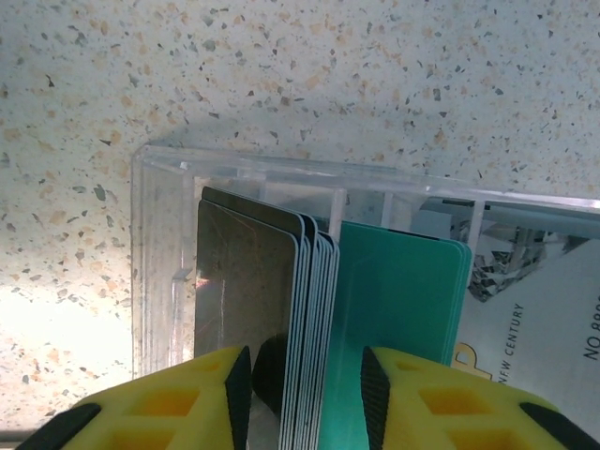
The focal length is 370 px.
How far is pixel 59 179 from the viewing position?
0.368 feet

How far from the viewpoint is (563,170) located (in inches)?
6.36

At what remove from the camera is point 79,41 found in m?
0.106

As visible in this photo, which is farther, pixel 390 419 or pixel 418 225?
pixel 418 225

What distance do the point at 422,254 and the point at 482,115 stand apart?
9.0cm

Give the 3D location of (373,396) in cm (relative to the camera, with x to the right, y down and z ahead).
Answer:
(1.6, 3.8, 8.2)

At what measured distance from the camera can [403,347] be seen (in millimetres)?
89

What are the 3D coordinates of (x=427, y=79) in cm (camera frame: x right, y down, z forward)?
(4.7, -5.6, 13.6)

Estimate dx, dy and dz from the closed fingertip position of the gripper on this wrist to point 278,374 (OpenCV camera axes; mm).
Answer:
(-6, -2, -11)

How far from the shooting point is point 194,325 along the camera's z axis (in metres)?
0.133

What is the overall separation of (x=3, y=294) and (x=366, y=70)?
14.1 centimetres

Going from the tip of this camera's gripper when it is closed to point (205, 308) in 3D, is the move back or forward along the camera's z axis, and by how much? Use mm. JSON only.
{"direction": "forward", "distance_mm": 23}

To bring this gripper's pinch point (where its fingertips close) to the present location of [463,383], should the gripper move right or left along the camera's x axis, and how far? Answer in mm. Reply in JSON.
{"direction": "right", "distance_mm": 30}

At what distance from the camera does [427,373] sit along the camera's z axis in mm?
74

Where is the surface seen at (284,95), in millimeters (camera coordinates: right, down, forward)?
(-6, -45, 124)

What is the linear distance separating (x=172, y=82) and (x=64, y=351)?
3.80 inches

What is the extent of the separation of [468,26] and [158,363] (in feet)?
0.555

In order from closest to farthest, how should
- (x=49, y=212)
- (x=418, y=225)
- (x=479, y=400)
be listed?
(x=479, y=400), (x=49, y=212), (x=418, y=225)

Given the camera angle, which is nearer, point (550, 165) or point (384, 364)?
point (384, 364)

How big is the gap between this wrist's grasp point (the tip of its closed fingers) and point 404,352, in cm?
2.5

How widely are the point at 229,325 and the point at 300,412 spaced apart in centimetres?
3.2

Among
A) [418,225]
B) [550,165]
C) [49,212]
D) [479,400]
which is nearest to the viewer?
[479,400]

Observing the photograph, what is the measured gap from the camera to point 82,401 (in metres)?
0.065

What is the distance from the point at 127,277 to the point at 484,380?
10.9 centimetres

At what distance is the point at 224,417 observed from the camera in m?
0.067

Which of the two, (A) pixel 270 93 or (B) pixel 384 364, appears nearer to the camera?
(B) pixel 384 364

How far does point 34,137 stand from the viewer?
0.108 m
